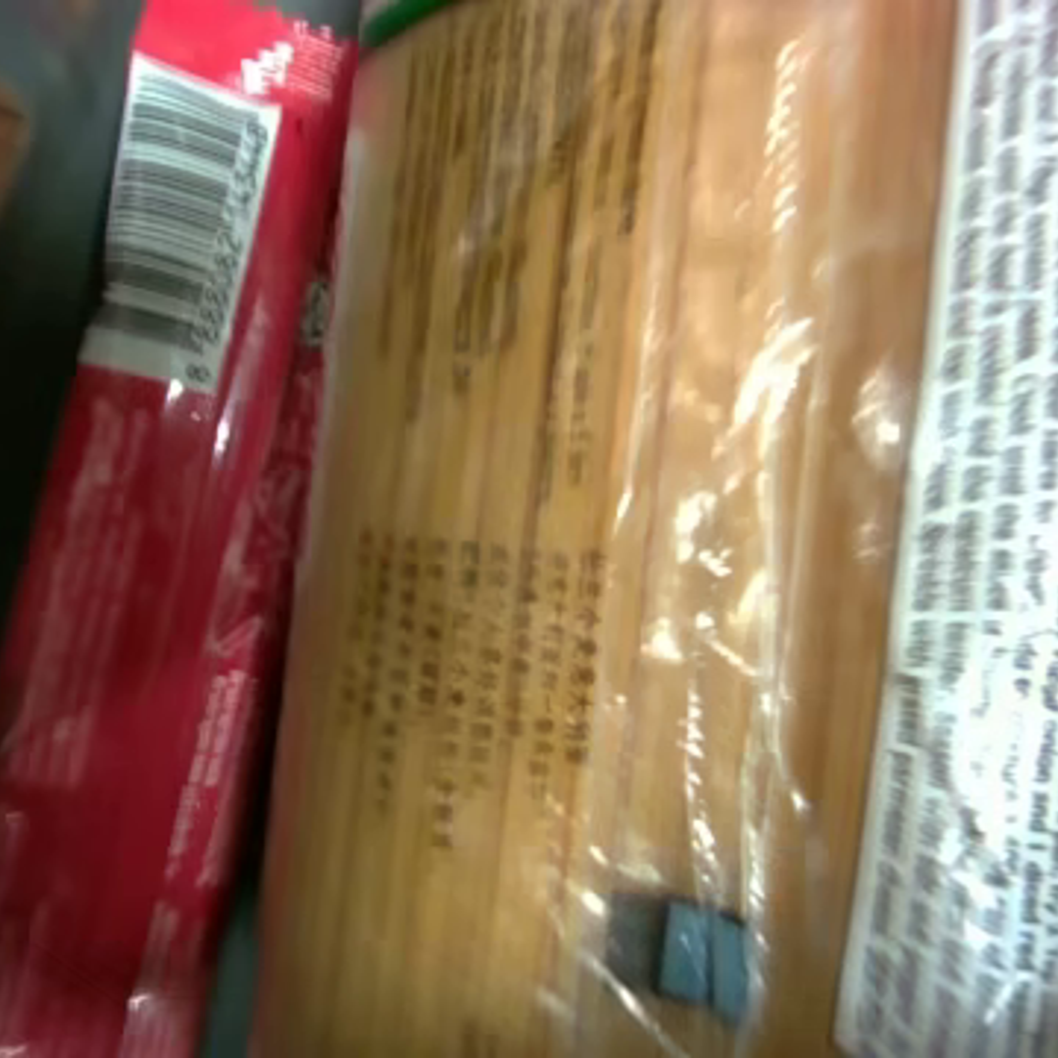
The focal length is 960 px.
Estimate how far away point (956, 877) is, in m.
0.06
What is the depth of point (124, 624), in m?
0.09
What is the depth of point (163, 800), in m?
0.09
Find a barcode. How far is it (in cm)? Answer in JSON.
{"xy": [201, 133], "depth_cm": 8.8}
